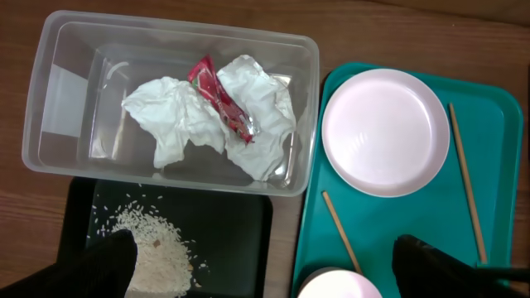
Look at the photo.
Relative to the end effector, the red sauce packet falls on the left.
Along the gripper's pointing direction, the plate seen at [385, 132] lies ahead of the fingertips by 30.8 centimetres.
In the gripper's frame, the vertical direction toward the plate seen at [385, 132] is down.
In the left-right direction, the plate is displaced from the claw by 18.1 centimetres right.
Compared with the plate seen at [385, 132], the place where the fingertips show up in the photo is lower.
